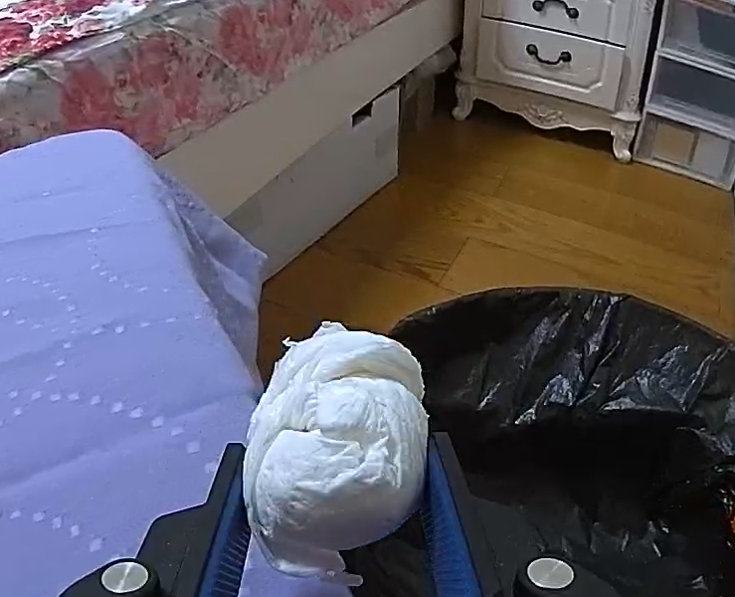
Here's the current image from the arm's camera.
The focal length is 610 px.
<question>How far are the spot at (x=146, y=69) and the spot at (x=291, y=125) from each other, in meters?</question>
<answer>roughly 0.386 meters</answer>
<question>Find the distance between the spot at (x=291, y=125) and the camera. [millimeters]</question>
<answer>roughly 1041 millimeters</answer>
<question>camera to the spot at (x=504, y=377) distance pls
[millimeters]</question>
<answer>roughly 331 millimeters</answer>
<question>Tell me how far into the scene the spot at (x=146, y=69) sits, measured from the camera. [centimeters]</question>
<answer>roughly 68.2 centimeters</answer>
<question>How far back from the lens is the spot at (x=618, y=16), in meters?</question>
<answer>roughly 1.367 meters</answer>
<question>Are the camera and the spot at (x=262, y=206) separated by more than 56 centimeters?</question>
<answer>yes</answer>
